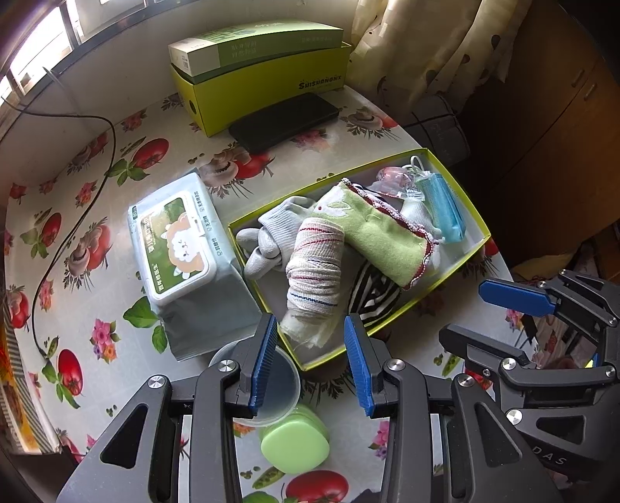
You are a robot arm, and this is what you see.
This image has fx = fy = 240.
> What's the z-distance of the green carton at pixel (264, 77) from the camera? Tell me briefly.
Approximately 263 mm.
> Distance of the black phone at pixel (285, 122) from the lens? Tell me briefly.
Estimated at 306 mm.
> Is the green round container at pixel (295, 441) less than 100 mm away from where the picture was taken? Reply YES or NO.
NO
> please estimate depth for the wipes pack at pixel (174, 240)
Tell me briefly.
176 mm or so.
